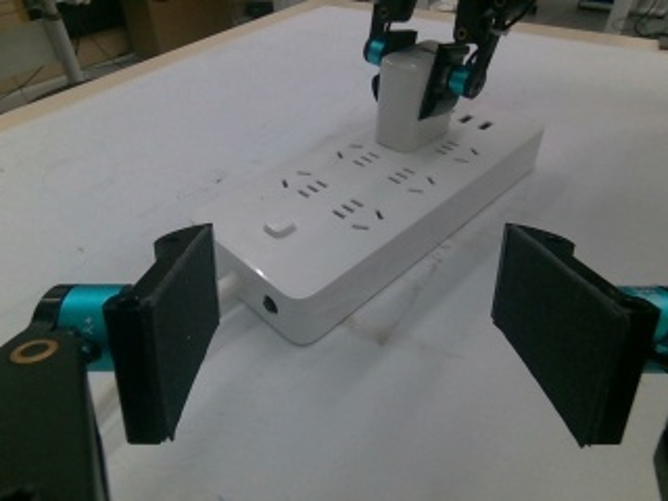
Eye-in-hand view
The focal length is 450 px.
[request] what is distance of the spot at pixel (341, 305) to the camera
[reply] 20.1 centimeters
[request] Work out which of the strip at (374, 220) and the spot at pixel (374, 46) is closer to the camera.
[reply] the strip at (374, 220)
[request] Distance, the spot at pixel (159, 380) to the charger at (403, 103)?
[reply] 21.6 centimeters
